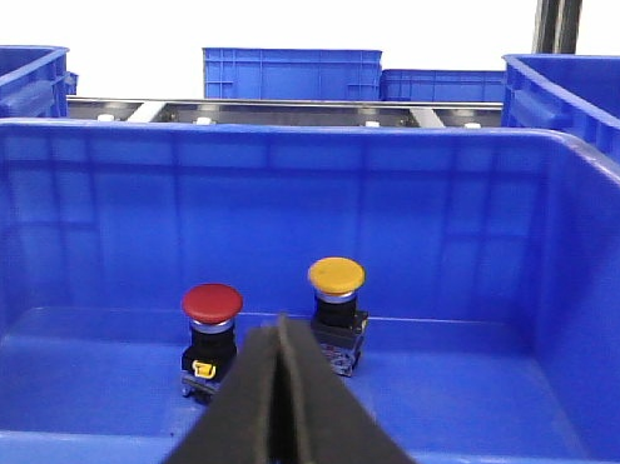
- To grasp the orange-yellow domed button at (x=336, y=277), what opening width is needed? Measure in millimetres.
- 38 millimetres
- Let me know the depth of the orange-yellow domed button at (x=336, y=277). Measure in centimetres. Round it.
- 42 centimetres
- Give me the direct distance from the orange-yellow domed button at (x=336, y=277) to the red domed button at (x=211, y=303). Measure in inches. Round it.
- 3 inches
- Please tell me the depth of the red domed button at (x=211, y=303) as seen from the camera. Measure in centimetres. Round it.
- 39 centimetres
